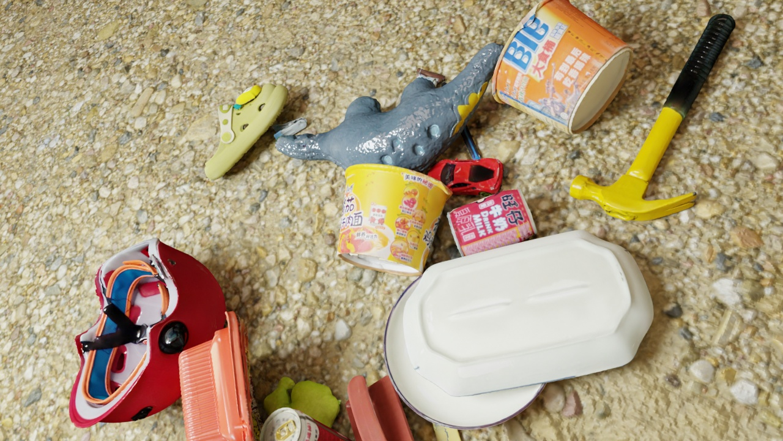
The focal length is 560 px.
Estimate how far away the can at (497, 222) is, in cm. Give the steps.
Opposite edges: (452, 235), (530, 210)
Actual size ≈ 9.9 cm
Size in pixels = √((530 − 452)² + (235 − 210)²) = 82 px
Depth = focal length × actual size / size in pixels = 560 × 9.9 / 82 = 67.6 cm
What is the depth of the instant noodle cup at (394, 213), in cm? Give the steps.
Opposite edges: (345, 174), (451, 195)
Actual size ≈ 13.5 cm
Size in pixels = √((451 − 345)² + (195 − 174)²) = 108 px
Depth = focal length × actual size / size in pixels = 560 × 13.5 / 108 = 70.0 cm
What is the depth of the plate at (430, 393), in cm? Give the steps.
Opposite edges: (393, 306), (518, 414)
Actual size ≈ 18.8 cm
Size in pixels = √((518 − 393)² + (414 − 306)²) = 165 px
Depth = focal length × actual size / size in pixels = 560 × 18.8 / 165 = 63.8 cm
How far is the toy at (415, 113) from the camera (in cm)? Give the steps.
Opposite edges: (275, 145), (501, 51)
Actual size ≈ 33.7 cm
Size in pixels = √((501 − 275)² + (145 − 51)²) = 245 px
Depth = focal length × actual size / size in pixels = 560 × 33.7 / 245 = 77.0 cm
